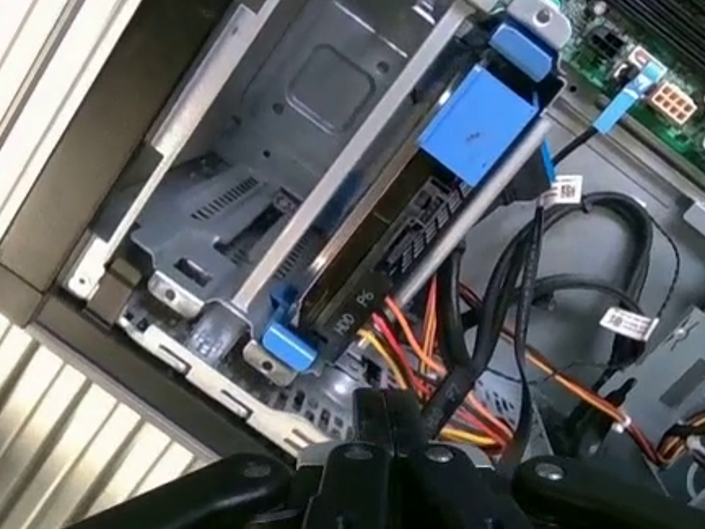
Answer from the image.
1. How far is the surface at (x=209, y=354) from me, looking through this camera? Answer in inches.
about 7.6 inches
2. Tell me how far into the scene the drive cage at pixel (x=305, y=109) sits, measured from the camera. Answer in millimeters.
about 328 millimeters
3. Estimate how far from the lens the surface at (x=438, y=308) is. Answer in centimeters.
about 24.3 centimeters
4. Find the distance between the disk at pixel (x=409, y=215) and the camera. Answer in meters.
about 0.185 meters
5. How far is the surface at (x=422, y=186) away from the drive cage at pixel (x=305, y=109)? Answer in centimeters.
about 16.3 centimeters
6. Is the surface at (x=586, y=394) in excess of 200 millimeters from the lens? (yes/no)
yes
